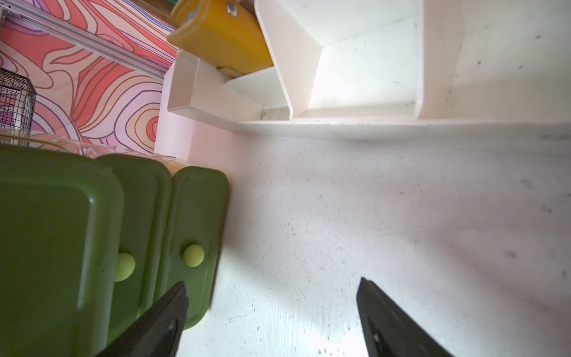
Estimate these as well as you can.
1. Looking at this photo, what's the depth of the white plastic file rack seen at (355, 77)? Report lengths in centimetres. No need to be exact.
13 centimeters.
2. How do I reposition the tool tip sideways and up or down so it's aimed at the white plastic file rack seen at (355, 77)? Report lengths in centimetres. No need to be exact.
Right by 5 centimeters, up by 8 centimeters.
